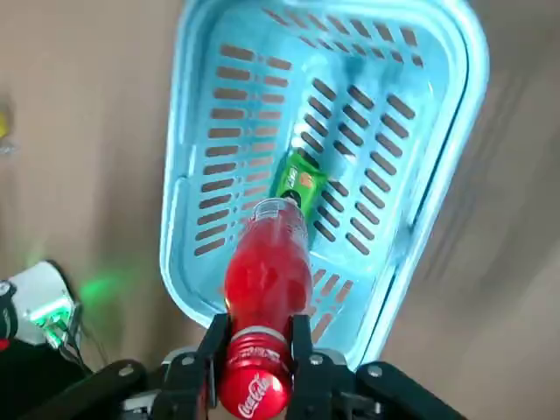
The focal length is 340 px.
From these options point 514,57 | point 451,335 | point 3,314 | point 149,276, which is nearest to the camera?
point 514,57

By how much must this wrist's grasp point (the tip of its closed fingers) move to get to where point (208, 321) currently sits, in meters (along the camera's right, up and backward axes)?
(-0.064, -0.055, -0.181)

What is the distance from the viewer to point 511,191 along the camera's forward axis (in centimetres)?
34.8

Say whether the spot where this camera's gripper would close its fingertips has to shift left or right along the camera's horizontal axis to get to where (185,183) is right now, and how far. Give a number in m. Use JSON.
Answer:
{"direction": "left", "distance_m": 0.084}

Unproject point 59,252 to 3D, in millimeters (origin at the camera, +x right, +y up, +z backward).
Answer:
(-530, -98, -802)

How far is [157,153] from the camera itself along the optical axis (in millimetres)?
573

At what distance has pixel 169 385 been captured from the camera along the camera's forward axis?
93mm

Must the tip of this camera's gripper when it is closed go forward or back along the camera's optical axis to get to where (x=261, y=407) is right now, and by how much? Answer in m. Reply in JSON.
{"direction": "back", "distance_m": 0.037}

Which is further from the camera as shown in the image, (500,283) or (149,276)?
(149,276)

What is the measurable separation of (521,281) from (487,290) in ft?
0.114

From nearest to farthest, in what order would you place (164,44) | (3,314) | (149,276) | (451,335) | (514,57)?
(514,57) → (451,335) → (164,44) → (149,276) → (3,314)

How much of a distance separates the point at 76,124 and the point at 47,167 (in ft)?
0.523

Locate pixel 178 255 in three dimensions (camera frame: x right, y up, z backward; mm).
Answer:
(-108, -47, -356)

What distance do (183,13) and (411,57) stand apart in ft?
0.664

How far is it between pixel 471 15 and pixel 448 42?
0.055 ft

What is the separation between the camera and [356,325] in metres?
0.337

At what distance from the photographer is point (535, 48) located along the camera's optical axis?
12.29 inches

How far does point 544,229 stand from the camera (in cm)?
34.2

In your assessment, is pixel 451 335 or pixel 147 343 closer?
pixel 451 335

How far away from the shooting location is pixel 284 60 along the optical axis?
38.0 cm

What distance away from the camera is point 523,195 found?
1.127 feet

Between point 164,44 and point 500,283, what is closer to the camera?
point 500,283

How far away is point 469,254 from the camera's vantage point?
38.1 cm

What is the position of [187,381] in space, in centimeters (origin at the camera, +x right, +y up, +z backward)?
(-2.7, -4.9, -9.6)

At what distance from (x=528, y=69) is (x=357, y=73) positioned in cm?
16.3

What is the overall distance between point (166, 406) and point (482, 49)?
0.732 ft

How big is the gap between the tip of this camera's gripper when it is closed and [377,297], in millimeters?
131
